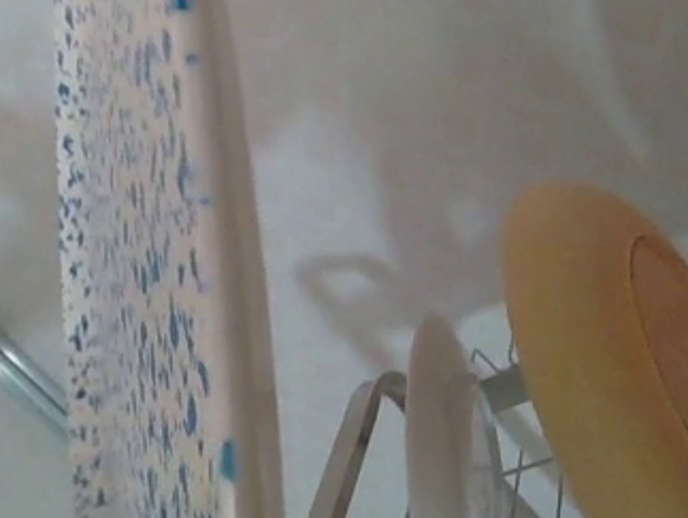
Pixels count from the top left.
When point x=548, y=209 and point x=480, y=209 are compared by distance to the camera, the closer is point x=548, y=209.
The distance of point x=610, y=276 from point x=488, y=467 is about seven inches.
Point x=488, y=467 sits eighteen inches from the camera.
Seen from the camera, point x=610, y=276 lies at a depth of twelve inches.
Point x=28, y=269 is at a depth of thirty-three inches.
